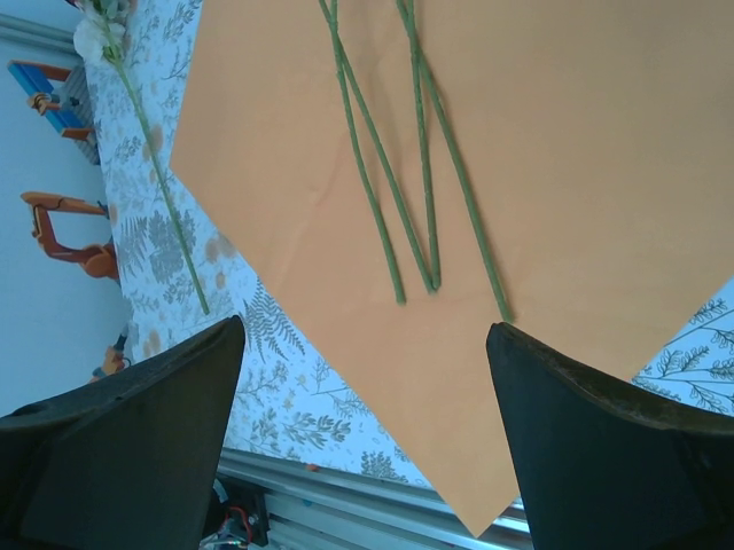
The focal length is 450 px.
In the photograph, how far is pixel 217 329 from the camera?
0.433ft

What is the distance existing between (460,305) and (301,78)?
255 millimetres

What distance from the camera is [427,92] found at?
324 mm

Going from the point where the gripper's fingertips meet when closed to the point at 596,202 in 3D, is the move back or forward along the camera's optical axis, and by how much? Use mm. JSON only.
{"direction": "forward", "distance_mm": 107}

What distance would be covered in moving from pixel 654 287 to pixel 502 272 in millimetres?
87

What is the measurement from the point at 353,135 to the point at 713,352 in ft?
0.92

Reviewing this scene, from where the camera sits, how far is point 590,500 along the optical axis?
8.1cm

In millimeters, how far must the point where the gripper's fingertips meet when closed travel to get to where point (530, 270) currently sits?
173

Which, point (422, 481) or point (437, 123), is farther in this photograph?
point (422, 481)

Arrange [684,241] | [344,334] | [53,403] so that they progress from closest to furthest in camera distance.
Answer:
[53,403]
[684,241]
[344,334]

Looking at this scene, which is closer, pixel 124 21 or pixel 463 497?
pixel 463 497

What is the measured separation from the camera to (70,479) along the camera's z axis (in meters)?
0.07

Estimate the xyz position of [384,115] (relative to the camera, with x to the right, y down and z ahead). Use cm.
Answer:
(1.2, -12.4, 35.2)

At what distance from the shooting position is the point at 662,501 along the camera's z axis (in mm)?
62

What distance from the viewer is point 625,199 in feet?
0.81

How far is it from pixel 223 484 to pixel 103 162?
0.57 metres

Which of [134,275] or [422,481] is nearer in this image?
[422,481]

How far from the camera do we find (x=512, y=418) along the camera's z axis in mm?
125

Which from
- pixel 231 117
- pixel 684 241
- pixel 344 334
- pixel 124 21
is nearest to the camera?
pixel 684 241

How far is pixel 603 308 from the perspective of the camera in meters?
0.26

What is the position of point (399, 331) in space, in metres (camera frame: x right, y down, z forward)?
(0.024, 0.047, 0.363)

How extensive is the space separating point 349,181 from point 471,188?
11.8 cm

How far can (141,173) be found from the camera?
0.67m

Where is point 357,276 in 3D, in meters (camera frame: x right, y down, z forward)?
(-0.010, 0.003, 0.389)

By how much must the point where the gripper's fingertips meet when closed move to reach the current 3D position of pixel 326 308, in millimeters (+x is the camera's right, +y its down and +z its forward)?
(-38, 14, 270)

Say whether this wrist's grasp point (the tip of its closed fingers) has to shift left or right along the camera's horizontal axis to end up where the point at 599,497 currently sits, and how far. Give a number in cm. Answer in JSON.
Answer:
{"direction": "right", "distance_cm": 4.2}

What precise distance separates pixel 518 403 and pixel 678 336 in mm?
170
